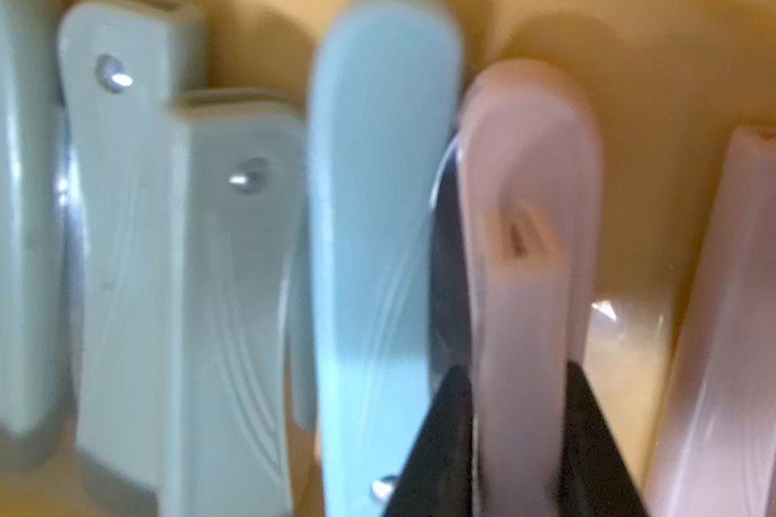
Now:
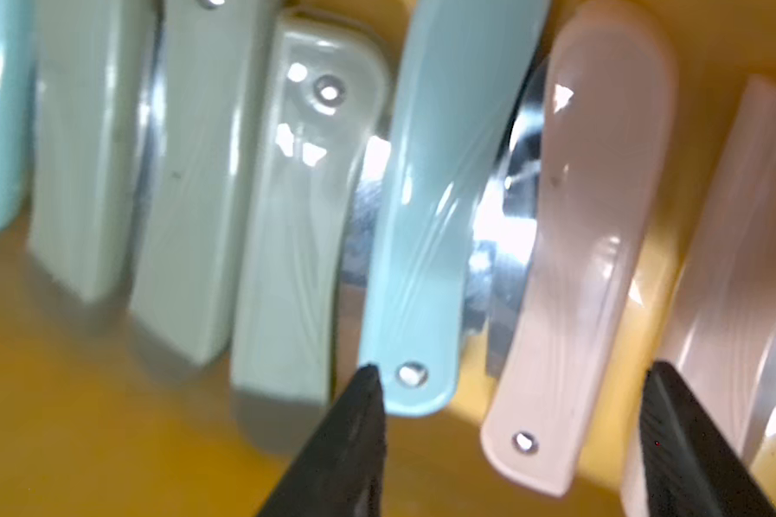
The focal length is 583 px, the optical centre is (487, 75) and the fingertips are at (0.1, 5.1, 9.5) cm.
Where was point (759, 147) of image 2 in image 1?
[749, 207]
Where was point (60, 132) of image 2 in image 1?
out of view
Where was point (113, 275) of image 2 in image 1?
[46, 400]
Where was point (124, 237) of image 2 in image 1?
[55, 355]
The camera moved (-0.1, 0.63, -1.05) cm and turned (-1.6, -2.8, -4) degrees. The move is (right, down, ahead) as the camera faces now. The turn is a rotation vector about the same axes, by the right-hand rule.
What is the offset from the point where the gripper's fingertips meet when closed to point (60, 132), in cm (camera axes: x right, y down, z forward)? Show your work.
In image 1: out of view, so can't triangulate
Depth by eye ≈ 11.5 cm
Right of the camera = (x − centre x) × depth / focal length = (60 − 487) × 11.5 / 583 = -8.4 cm
Down from the camera = (y − centre y) × depth / focal length = (132 − 75) × 11.5 / 583 = 1.1 cm
From the fingertips = (right, down, depth) − fingertips = (-8.4, 1.1, 11.5) − (0.1, 5.1, 9.5) = (-8.5, -4.0, 2.0) cm
Between the fingers? no
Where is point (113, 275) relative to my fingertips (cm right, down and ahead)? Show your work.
In image 1: (46, 400)
Lens distortion: small, but non-square pixels can throw off triangulation
Depth by eye ≈ 12.4 cm
Right of the camera ≈ -8.0 cm
Down from the camera ≈ 4.0 cm
From the fingertips = (right, down, depth) − fingertips = (-8.0, 4.0, 12.4) − (0.1, 5.1, 9.5) = (-8.1, -1.1, 2.9) cm
Between the fingers? no
